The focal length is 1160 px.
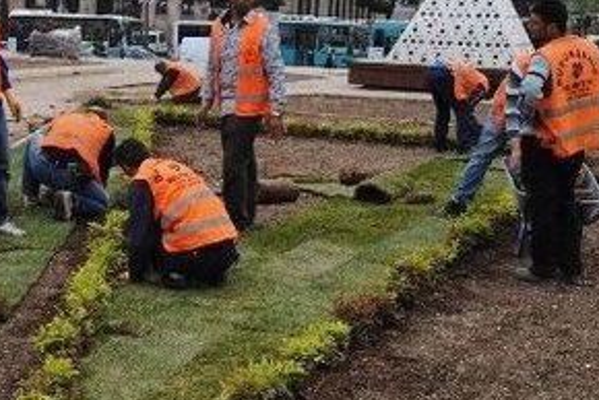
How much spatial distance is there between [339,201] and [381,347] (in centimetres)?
420

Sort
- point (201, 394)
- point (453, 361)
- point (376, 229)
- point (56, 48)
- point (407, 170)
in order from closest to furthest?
point (201, 394)
point (453, 361)
point (376, 229)
point (407, 170)
point (56, 48)

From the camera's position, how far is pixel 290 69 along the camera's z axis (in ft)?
138

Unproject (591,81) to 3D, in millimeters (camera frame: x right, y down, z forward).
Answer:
(1939, -787, 8002)

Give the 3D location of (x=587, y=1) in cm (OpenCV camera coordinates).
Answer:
(1164, -807, 4889)

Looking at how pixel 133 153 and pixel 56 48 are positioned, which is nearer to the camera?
pixel 133 153

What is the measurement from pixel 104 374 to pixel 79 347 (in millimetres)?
382

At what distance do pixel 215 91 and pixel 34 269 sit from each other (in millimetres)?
2073

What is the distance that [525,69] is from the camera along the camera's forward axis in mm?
8024

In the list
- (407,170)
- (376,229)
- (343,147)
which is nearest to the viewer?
(376,229)

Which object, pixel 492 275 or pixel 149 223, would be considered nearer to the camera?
pixel 149 223

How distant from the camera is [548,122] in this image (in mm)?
7887

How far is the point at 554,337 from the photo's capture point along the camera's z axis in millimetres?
7068

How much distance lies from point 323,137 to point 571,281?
322 inches

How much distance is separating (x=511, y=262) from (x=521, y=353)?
229cm

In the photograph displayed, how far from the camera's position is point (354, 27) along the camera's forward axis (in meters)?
47.3

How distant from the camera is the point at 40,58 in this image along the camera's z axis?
4139 centimetres

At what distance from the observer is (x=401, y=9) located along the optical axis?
61381mm

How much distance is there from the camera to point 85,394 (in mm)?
5318

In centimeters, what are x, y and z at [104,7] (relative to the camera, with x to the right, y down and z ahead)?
(-1154, -1142, 6826)

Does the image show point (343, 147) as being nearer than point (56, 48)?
Yes

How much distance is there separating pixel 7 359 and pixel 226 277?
190 cm

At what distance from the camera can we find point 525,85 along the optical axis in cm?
780
